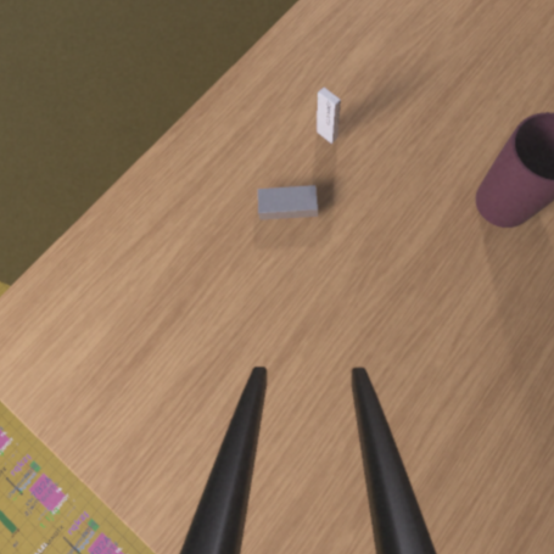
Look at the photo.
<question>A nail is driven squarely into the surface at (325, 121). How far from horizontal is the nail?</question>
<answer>0°.</answer>
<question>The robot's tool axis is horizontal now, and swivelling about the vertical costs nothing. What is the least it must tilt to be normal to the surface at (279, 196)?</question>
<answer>90°.</answer>
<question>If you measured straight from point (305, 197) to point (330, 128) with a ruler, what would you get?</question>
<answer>0.09 meters.</answer>
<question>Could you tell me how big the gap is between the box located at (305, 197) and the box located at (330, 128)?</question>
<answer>0.07 meters.</answer>
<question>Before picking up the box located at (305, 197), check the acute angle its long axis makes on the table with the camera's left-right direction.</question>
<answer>2°.</answer>
